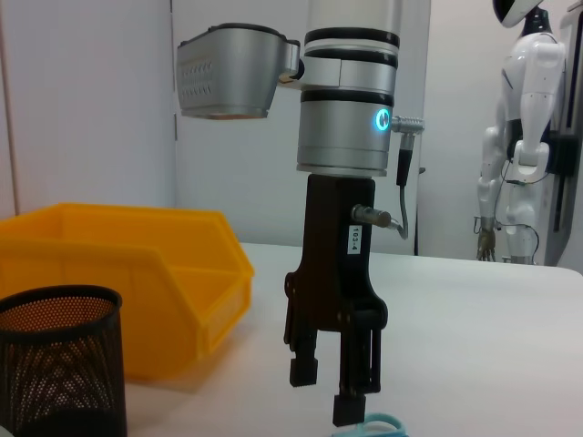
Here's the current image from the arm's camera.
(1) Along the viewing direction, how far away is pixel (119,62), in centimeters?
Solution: Depth: 73.3 centimeters.
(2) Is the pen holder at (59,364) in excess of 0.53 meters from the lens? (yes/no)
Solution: No.
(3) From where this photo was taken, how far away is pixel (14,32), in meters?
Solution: It's 0.534 meters away.
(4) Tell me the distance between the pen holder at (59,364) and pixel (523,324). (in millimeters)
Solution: I'd say 461 millimeters.
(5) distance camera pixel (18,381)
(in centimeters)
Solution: Looks like 32.3 centimeters.
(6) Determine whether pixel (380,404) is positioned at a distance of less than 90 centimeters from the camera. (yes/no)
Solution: Yes.
